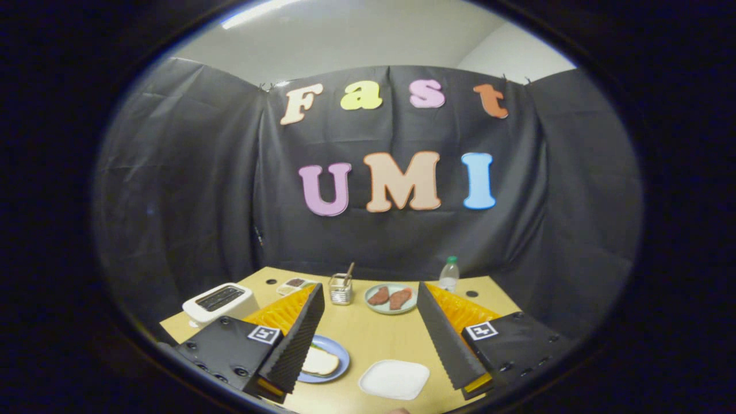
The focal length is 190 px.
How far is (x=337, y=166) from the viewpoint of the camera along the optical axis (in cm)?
84.0

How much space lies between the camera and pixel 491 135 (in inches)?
27.32

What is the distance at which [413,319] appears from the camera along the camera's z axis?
50.6 centimetres

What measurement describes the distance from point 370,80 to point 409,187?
2.287ft

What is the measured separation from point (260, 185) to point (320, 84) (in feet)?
2.471

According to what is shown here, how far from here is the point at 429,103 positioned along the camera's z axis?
724mm

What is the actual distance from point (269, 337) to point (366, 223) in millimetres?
808

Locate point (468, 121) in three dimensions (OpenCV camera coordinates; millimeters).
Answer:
(450, -502, 703)

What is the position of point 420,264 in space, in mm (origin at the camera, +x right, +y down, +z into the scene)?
(222, 272, 851)

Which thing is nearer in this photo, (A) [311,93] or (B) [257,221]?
(A) [311,93]

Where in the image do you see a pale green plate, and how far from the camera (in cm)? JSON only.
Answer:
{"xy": [371, 303], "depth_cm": 59.1}

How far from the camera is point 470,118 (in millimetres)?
699

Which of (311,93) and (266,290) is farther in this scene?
(311,93)

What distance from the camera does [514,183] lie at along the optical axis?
2.269 ft

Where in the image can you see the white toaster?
(221,302)

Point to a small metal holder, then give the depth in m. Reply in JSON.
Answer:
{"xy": [341, 290], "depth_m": 0.595}

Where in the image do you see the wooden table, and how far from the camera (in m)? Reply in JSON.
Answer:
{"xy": [374, 339], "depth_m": 0.417}

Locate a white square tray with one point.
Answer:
[394, 379]

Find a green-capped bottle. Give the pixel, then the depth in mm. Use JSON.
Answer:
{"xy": [448, 275], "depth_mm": 513}

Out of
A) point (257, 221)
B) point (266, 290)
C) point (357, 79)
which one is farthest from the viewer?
point (257, 221)

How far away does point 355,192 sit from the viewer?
0.851 metres

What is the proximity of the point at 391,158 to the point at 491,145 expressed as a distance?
0.496 metres

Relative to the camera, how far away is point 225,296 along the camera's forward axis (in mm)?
324
